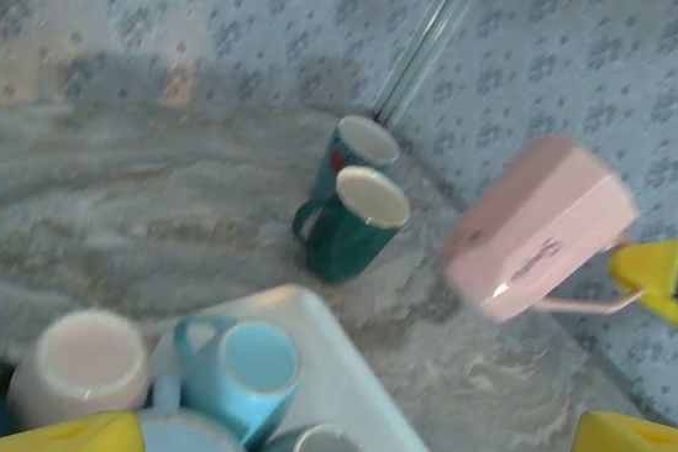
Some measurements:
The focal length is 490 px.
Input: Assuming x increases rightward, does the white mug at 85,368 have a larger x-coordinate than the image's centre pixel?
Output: no
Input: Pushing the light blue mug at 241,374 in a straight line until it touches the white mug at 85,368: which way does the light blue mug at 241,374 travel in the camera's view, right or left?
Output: left
